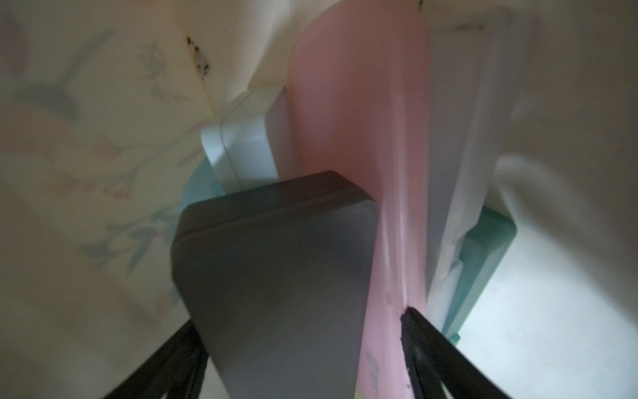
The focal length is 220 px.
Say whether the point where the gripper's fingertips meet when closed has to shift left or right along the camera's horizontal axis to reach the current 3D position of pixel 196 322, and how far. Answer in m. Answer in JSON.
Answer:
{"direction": "left", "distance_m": 0.035}

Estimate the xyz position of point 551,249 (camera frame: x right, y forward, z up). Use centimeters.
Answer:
(12.6, 11.6, -2.6)

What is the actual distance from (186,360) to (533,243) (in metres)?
0.174

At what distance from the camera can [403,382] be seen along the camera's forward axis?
0.103 meters

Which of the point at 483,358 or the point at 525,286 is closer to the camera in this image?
the point at 525,286

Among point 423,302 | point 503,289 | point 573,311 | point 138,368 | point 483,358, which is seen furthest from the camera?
point 483,358

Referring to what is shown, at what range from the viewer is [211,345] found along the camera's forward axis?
0.236 feet

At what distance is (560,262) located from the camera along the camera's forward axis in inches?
4.53

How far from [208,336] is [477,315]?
0.187m

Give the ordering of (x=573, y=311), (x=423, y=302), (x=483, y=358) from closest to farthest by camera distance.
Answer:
(x=423, y=302) < (x=573, y=311) < (x=483, y=358)

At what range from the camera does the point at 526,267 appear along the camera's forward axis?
12.9 cm

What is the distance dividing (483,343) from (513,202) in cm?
11.1

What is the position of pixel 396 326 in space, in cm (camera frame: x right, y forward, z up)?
(3.6, 9.3, -5.0)

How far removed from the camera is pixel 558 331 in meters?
0.124

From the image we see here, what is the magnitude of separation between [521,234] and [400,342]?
9.5cm

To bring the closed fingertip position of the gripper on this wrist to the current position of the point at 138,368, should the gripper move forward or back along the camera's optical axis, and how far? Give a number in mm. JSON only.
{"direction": "back", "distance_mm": 31}

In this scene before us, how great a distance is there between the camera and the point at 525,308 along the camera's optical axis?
13.5 cm

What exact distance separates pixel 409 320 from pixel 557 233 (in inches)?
3.66

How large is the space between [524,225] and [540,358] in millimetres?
81

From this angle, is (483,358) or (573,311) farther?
(483,358)

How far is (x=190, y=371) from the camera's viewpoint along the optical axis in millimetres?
80

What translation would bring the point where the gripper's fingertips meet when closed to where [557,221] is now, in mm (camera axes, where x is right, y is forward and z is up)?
(122, 16, 39)

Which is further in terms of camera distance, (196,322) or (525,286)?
(525,286)

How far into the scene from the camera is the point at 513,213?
0.126m

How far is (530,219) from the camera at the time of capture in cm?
12.0

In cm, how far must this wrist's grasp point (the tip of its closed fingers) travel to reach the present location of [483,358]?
16.6

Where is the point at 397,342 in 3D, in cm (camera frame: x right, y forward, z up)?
(3.7, 9.5, -5.8)
